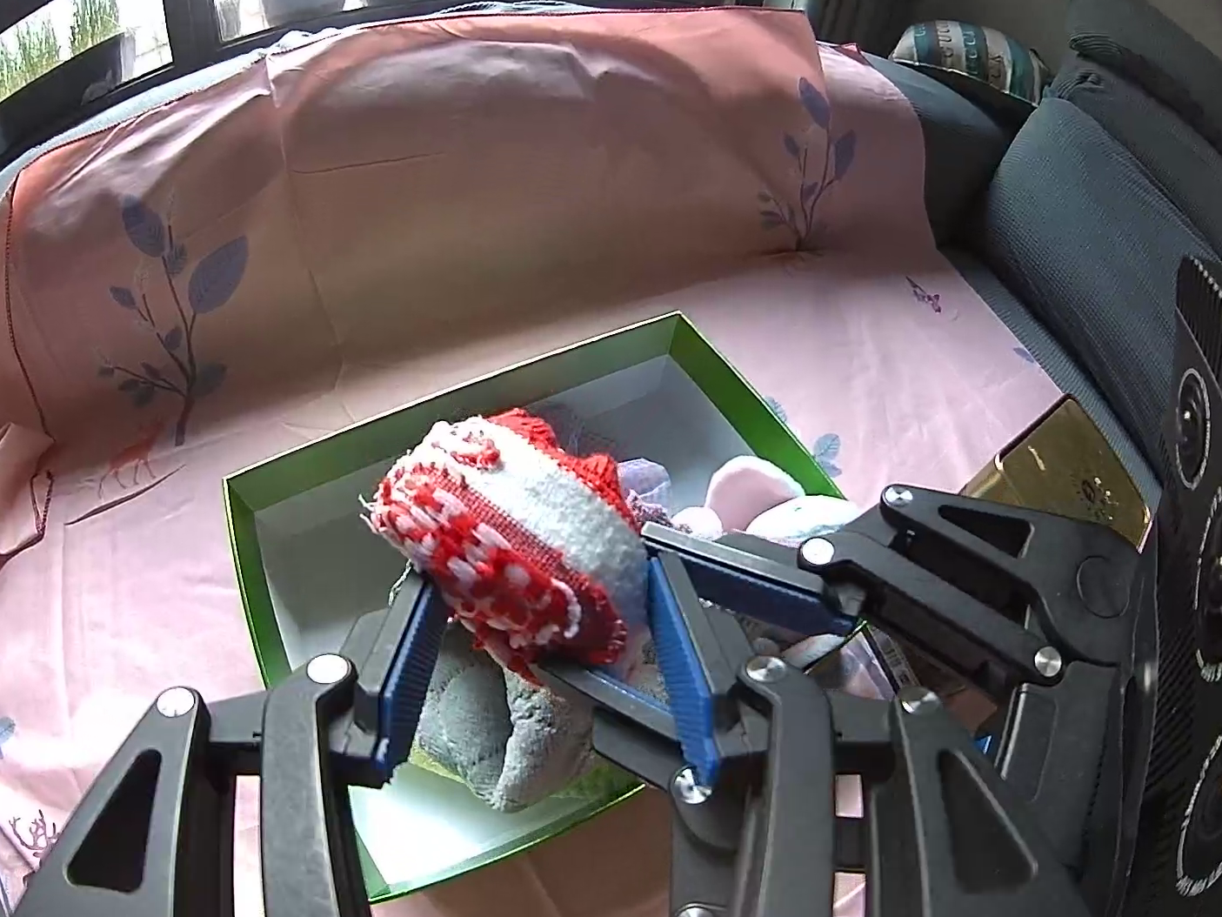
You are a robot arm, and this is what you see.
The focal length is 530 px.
The z-distance from the camera to the red-white knit is 0.104 m.
From the image, the width of the red-white knit is estimated at 0.063 m.
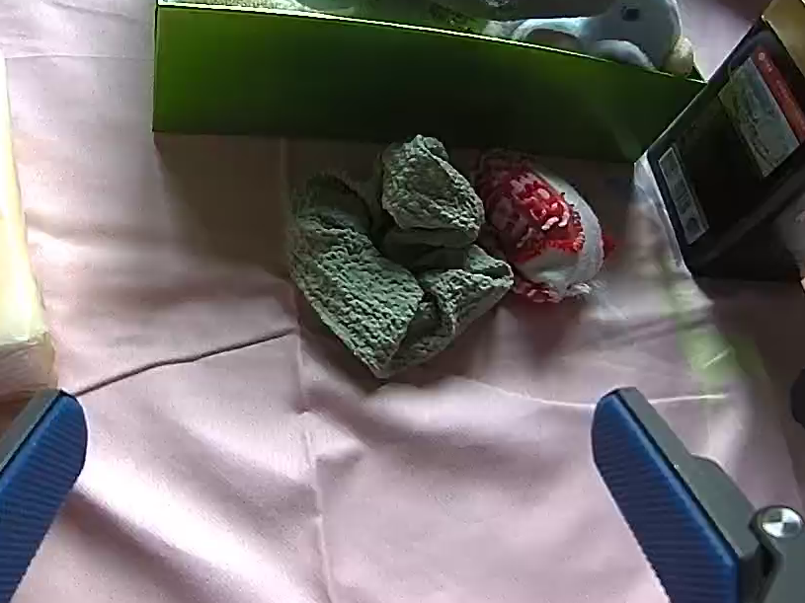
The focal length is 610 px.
The z-distance from the camera to the green knitted cloth is 0.223 m.
From the image, the width of the green knitted cloth is estimated at 0.073 m.
